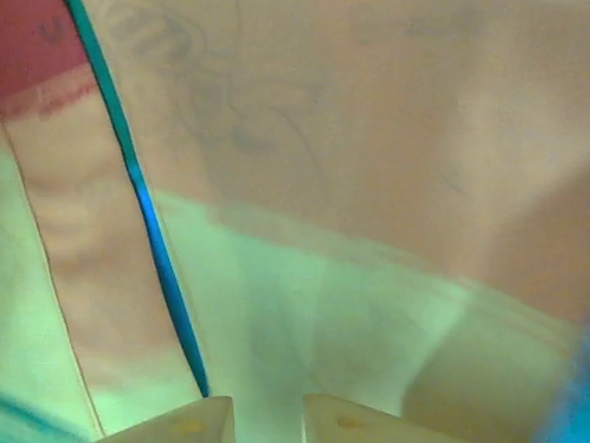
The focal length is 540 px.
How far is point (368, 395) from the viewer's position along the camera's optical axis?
0.094 metres

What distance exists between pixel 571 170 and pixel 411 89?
0.025 metres

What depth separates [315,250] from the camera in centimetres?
9.1

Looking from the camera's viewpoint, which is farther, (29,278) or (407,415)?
(29,278)

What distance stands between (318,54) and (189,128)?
0.026 meters

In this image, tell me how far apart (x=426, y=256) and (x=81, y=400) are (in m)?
0.082

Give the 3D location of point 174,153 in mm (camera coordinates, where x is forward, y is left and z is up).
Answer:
(96, 22, 12)

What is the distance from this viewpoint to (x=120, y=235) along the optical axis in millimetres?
104

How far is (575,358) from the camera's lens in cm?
8.7

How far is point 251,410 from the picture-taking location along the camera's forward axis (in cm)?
10.4

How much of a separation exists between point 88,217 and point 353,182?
54 millimetres

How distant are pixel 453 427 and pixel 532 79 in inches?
2.30

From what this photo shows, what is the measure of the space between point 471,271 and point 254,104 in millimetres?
43

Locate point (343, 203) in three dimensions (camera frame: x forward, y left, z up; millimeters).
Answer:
(88, -8, 3)

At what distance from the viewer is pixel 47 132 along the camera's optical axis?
105mm

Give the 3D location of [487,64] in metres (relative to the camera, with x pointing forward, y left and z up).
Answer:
(0.078, -0.027, 0.022)

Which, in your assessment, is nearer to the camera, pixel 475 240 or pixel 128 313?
pixel 475 240

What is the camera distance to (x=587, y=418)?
0.288 feet

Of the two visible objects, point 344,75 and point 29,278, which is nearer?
point 344,75

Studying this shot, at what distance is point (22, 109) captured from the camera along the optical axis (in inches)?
4.19

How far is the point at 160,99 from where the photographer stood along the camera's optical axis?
0.310 feet
